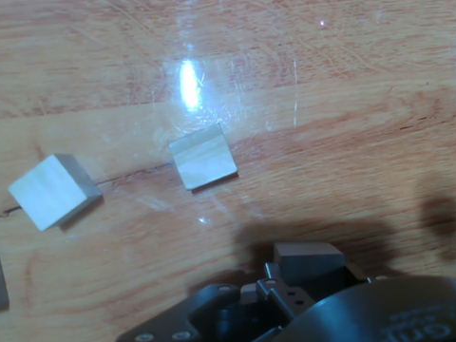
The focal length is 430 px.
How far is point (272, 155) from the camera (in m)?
0.260
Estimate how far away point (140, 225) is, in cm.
25.9
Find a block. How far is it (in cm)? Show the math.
Location: (56, 189)
Edges: (26, 212), (83, 169)
Span in the image = sqrt((83 - 26)^2 + (212 - 169)^2) = 71 px
Physical span ≈ 3.7 cm
Depth = focal length * physical span / span in the image = 430 * 3.7 / 71 = 22.4 cm
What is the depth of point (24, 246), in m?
0.256
